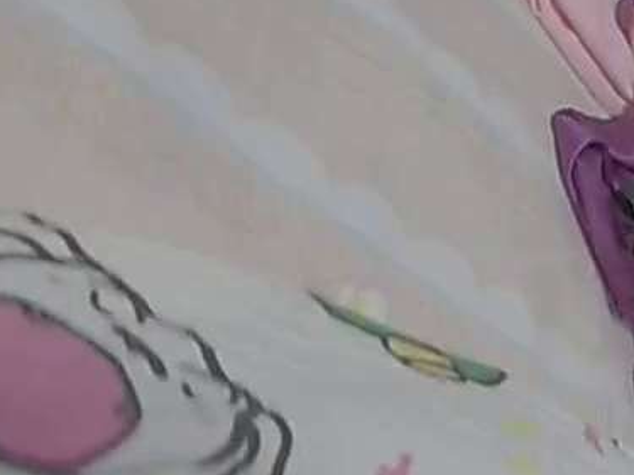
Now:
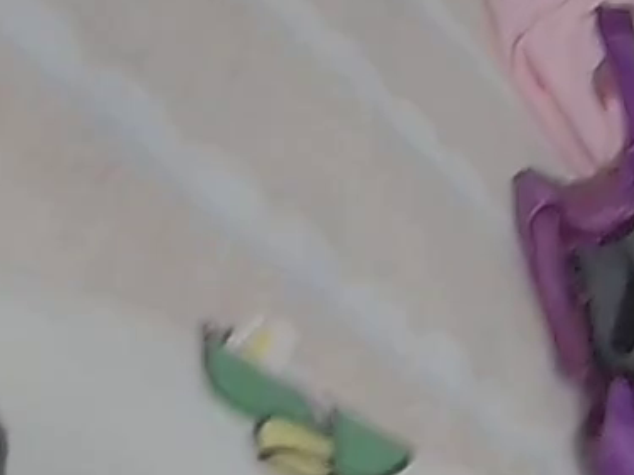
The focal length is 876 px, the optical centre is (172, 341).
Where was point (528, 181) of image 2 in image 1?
[566, 122]
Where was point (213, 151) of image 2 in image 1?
[271, 122]
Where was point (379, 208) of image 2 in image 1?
[432, 164]
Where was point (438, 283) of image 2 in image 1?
[494, 235]
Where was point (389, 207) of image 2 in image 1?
[441, 162]
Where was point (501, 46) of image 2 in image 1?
out of view
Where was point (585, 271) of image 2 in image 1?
out of view
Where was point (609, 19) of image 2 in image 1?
out of view
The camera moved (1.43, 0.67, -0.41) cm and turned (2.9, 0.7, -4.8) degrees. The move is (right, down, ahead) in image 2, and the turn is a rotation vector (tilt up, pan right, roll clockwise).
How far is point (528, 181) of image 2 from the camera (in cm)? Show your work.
Same point in image 1: (566, 122)
Lens distortion: too large to triangulate
Depth ≈ 31.6 cm
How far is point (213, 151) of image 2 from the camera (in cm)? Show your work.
Same point in image 1: (271, 122)
Lens distortion: small
Corrected for the turn = (271, 122) rotated by (-2.9, -0.7, 4.8) degrees = (275, 177)
Disparity in x = 275 - 213 = 62 px
Pixels from centre = 275 - 172 = 103 px
Depth = (focal length × move right - pixels from centre × move ahead) / disparity = (876 × 1.43 - 103 × (-0.41)) / 62 = (1252.68 - (-42.23)) / 62 = 1294.91 / 62 = 20.9 cm
